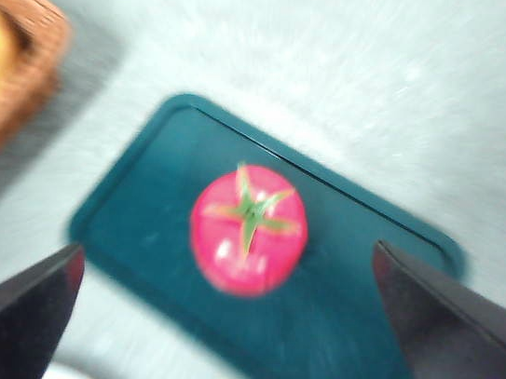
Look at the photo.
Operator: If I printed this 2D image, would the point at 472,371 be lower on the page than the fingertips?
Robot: Yes.
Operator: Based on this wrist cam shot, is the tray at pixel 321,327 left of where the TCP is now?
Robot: No.
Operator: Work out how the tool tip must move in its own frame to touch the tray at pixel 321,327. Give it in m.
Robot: Right: 0.062 m, down: 0.142 m, forward: 0.121 m.
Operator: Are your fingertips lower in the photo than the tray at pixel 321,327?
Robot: No.
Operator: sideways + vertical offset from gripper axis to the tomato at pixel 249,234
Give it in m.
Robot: Right: 0.012 m, down: 0.062 m.
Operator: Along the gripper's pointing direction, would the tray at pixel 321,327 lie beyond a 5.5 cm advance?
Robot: Yes.
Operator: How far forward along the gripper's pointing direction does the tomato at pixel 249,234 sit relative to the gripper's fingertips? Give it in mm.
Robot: 110 mm.
